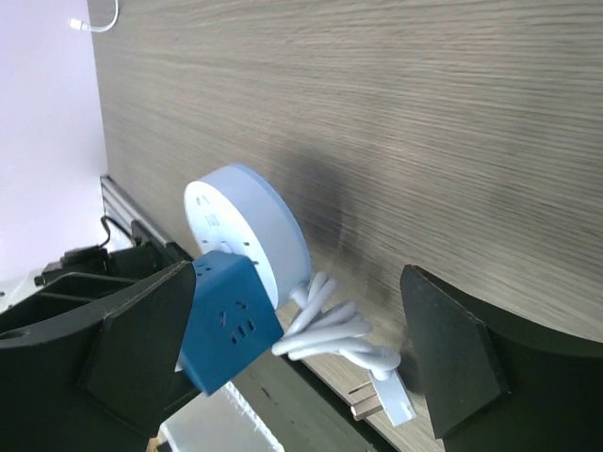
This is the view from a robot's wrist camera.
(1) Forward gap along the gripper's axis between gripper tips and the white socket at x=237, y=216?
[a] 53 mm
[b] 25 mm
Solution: [a] 53 mm
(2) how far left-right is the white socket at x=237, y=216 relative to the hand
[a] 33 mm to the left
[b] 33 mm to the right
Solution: [a] 33 mm to the left
